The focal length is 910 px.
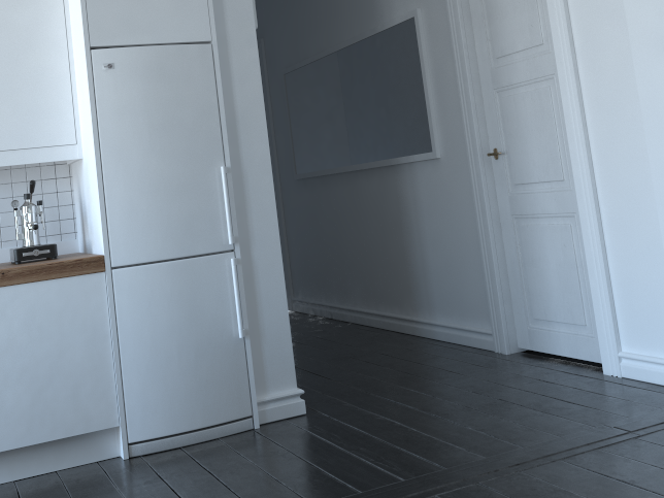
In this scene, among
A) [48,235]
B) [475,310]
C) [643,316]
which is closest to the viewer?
[643,316]

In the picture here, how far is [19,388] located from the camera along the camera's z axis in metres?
3.94

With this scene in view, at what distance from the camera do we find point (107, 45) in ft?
13.3

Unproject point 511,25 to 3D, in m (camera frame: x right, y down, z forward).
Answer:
(0.99, -1.22, 4.88)

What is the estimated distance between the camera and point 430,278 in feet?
19.8

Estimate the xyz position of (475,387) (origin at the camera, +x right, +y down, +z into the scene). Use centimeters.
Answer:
(70, 66, 465)

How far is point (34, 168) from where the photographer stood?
4.60m

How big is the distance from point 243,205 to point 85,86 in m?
0.94

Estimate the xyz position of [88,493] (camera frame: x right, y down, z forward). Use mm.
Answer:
(-943, 926, 3710)

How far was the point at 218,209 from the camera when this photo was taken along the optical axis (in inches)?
168

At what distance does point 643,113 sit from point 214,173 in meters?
1.92

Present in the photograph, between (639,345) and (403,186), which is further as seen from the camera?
(403,186)

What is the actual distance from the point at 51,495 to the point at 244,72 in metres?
2.03

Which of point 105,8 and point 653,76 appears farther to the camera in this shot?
point 105,8

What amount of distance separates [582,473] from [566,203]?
181 centimetres

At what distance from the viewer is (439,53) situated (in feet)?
18.0

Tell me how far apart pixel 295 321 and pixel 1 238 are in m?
3.45

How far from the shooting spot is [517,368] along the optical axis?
195 inches

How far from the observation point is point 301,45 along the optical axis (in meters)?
7.37

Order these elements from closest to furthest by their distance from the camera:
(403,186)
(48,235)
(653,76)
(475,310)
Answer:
(653,76)
(48,235)
(475,310)
(403,186)

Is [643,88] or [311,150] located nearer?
[643,88]

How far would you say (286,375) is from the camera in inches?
177

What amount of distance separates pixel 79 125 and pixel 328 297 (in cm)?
361
